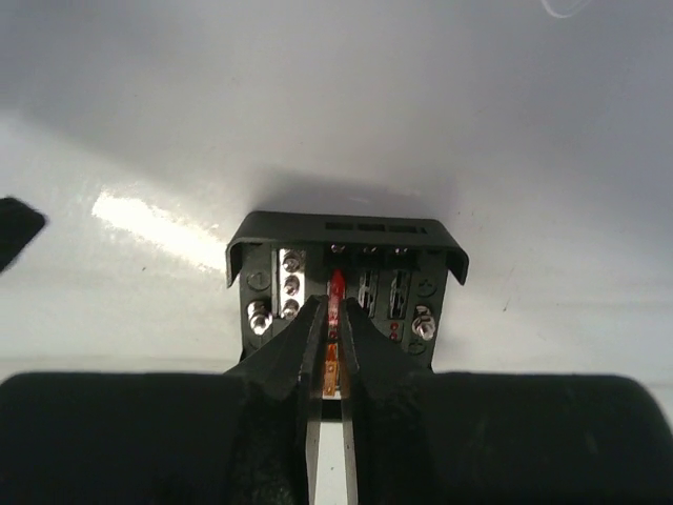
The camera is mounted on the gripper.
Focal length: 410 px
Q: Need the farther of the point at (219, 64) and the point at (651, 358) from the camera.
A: point at (651, 358)
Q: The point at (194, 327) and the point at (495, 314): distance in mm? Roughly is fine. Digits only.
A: 144
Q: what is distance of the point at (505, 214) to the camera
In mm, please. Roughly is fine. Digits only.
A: 176
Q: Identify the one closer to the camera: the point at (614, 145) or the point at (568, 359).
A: point at (614, 145)
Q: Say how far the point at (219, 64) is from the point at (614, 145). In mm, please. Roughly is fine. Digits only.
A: 158
